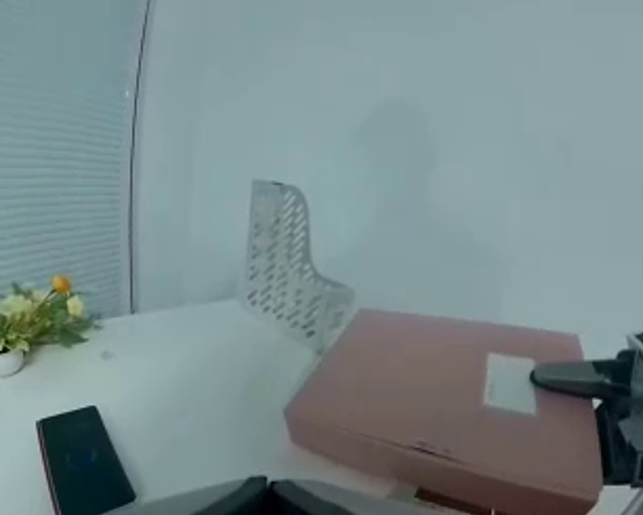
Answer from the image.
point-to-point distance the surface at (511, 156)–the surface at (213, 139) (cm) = 94.4
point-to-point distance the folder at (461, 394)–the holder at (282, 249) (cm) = 45.6
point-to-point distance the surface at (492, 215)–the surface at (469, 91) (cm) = 35.6
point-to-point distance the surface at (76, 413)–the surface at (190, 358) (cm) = 21.8
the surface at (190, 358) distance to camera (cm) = 48.1
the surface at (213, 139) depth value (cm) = 109.4
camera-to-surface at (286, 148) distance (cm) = 103.2
